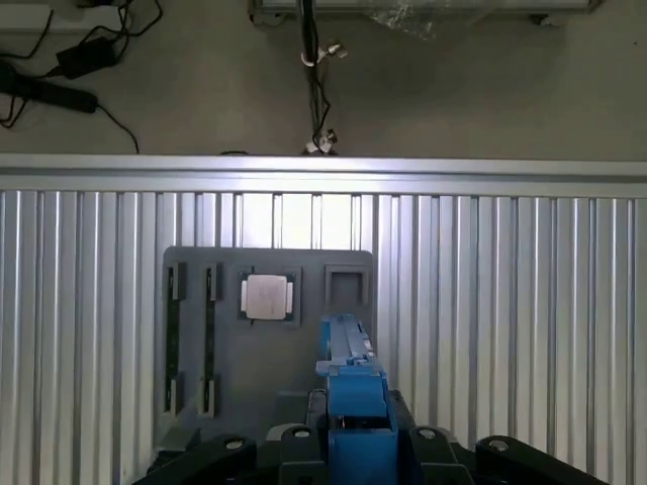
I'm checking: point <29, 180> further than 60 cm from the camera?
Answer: Nope
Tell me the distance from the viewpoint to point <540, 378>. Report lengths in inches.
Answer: Maybe 15.6 in.
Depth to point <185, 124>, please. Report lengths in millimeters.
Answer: Its depth is about 1243 mm.
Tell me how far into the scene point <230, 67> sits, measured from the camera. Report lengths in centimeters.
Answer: 125.1 cm or so.
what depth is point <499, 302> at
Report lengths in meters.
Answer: 0.397 m, roughly.
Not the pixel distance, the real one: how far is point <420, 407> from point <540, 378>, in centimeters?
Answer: They're about 12.5 cm apart.
